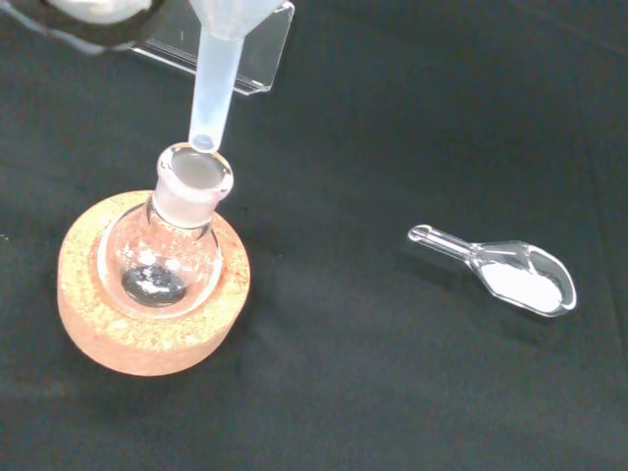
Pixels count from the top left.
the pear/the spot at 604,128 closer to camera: pear not visible
the scoop distance from lens (centimeters): 36
the spot at 318,386 compared to the spot at 590,266, nearer: spot at 318,386
